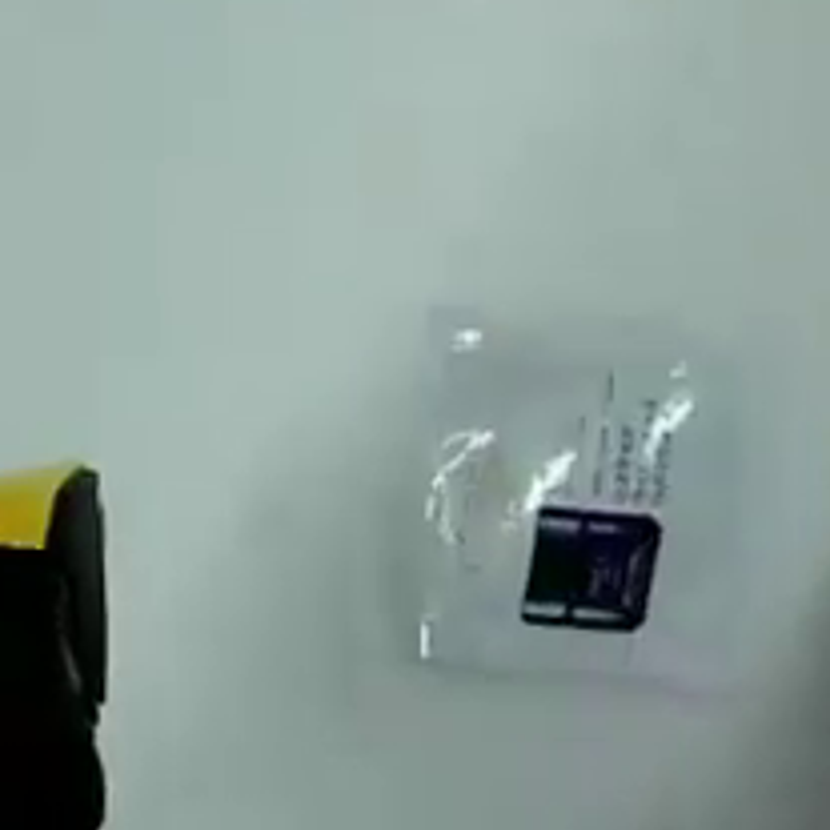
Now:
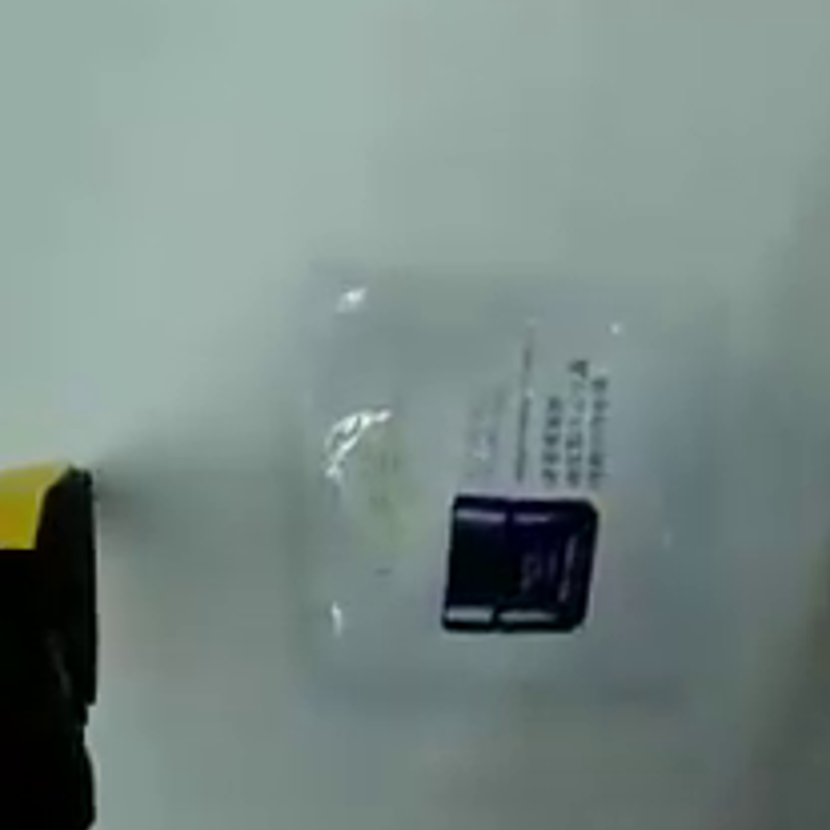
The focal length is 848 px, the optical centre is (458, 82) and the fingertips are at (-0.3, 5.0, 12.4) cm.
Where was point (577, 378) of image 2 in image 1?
[648, 412]
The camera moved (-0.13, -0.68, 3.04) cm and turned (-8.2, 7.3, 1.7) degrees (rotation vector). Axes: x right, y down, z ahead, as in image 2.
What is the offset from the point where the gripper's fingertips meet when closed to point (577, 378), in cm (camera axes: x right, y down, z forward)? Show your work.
Match in image 1: (648, 412)
Lens distortion: too large to triangulate
Depth by eye ≈ 11.8 cm
Right of the camera ≈ 1.7 cm
Down from the camera ≈ 4.3 cm
From the fingertips = (right, down, depth) − fingertips = (1.7, 4.3, 11.8) − (-0.3, 5.0, 12.4) = (2.0, -0.7, -0.6) cm
Would closing now pinch that exact spot? maybe
